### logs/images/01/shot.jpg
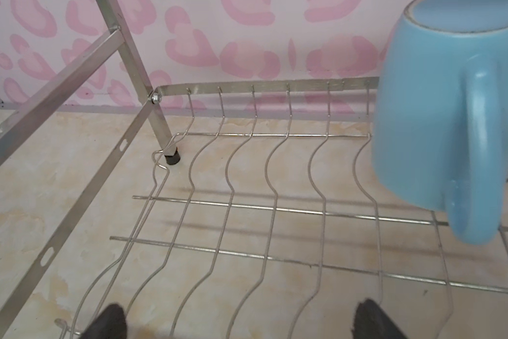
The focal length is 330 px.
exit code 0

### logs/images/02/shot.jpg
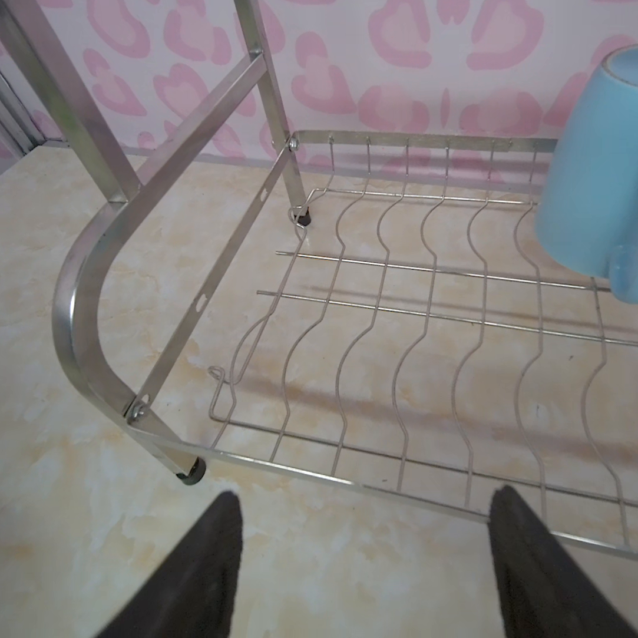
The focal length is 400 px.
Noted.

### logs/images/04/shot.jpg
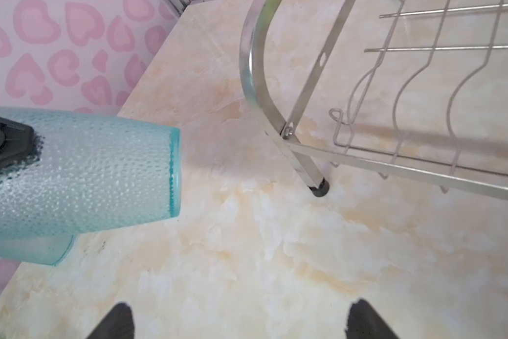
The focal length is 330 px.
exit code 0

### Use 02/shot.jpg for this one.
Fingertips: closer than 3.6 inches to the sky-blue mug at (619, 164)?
No.

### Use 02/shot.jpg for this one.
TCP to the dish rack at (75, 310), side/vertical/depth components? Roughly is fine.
5 inches left, 0 inches up and 3 inches forward in the hand's frame.

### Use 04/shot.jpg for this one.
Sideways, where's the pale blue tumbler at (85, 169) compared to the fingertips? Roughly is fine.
Just about 3 inches left.

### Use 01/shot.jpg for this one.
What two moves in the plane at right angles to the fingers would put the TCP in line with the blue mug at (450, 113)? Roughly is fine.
It needs 4 inches right and 1 inch up.

